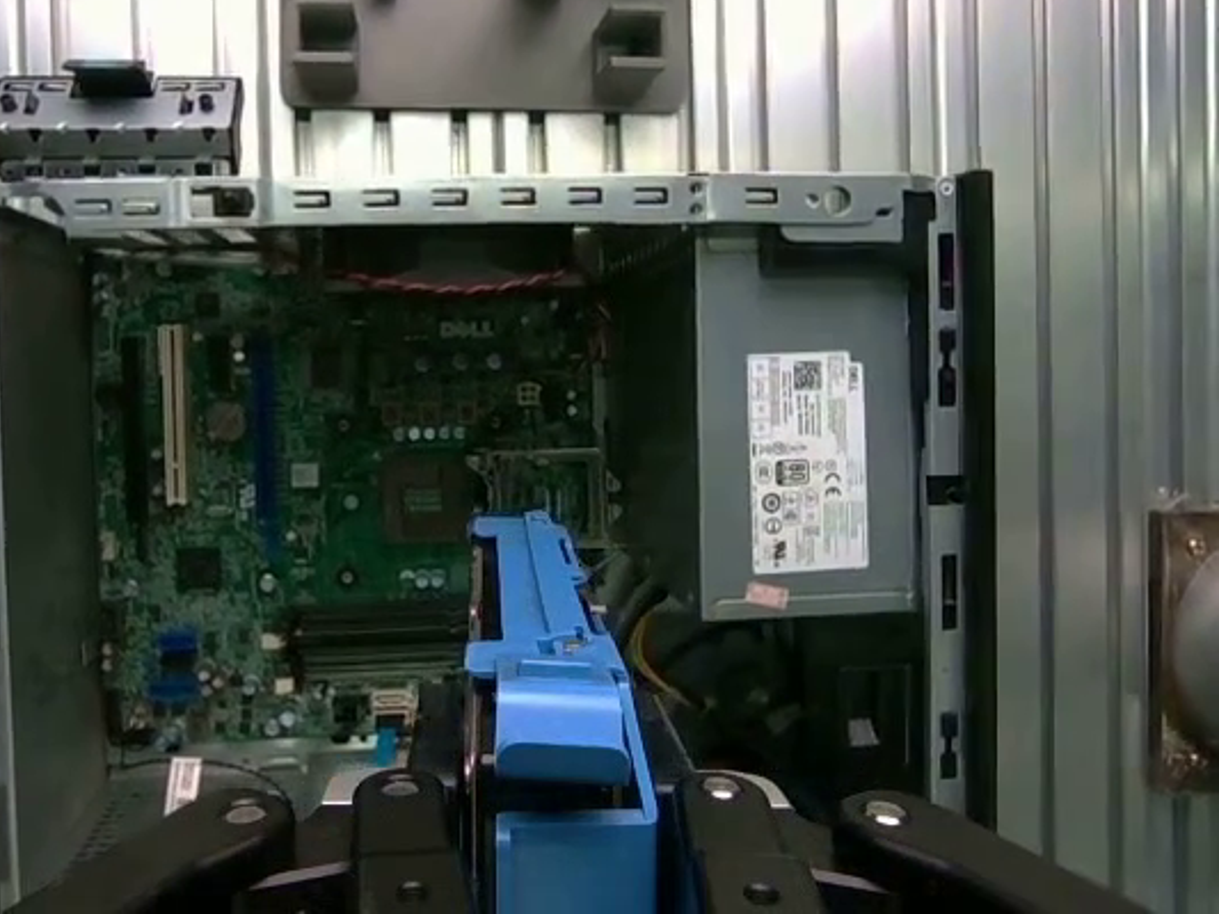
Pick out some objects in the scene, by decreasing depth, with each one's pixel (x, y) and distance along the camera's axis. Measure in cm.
- green motherboard: [293, 469]; 44.2 cm
- gray power supply unit: [790, 405]; 31.8 cm

